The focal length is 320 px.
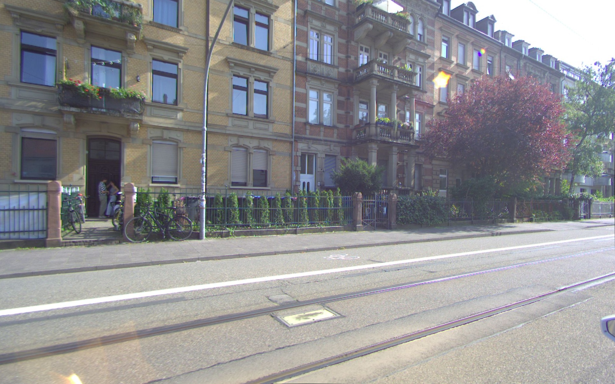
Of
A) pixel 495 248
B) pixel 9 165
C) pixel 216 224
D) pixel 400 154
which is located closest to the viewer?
pixel 495 248

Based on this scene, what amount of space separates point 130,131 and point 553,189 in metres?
38.1

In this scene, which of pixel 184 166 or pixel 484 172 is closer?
pixel 184 166

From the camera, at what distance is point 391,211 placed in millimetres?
14241

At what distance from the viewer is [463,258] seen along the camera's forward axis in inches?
298

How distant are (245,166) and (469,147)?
12.8m

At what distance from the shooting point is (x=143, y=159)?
47.5ft

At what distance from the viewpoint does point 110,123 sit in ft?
45.2

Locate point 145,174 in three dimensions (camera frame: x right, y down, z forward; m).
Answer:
(-7.58, -0.88, 14.53)

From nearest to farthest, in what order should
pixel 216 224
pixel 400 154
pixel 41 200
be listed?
1. pixel 41 200
2. pixel 216 224
3. pixel 400 154

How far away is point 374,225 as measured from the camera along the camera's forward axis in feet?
47.2

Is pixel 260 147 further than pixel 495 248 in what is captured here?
Yes

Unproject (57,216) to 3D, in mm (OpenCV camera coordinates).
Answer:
(-6503, 546, 8114)

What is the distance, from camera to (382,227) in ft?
45.8

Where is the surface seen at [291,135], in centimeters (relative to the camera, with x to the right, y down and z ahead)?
(-107, -329, 1843)

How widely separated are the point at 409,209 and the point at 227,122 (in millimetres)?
10033

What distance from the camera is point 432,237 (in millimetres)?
12024

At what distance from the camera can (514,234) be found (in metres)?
13.0

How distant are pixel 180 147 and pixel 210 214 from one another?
6.19 meters

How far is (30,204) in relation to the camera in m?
7.91

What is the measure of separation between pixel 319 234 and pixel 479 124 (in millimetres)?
14577

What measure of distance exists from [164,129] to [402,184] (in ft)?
53.4

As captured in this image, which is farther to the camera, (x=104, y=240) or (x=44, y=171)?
(x=44, y=171)
